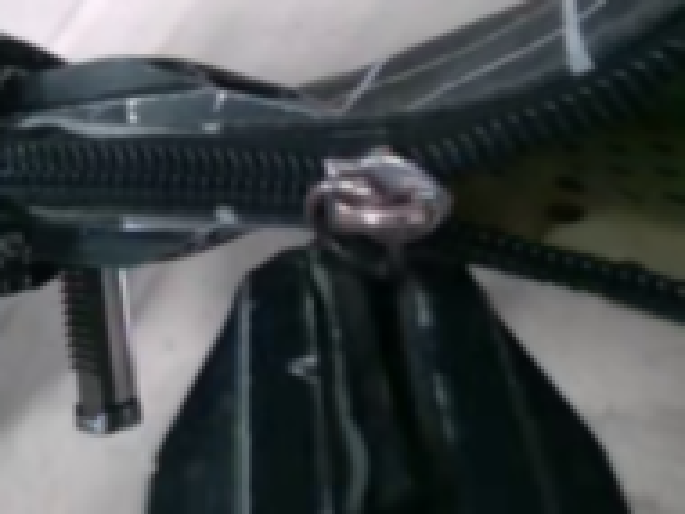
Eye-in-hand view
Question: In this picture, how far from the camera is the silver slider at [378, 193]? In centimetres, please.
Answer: 7.7

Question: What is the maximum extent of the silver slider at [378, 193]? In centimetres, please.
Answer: 1.3

